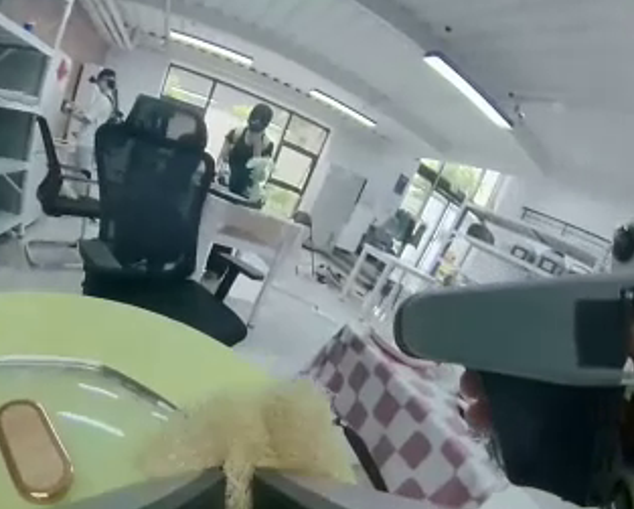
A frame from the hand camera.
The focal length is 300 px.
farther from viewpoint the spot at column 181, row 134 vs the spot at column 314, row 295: spot at column 314, row 295
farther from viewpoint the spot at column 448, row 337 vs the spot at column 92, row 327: spot at column 92, row 327
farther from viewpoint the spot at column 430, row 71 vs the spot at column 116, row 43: spot at column 116, row 43
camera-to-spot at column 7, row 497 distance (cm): 10
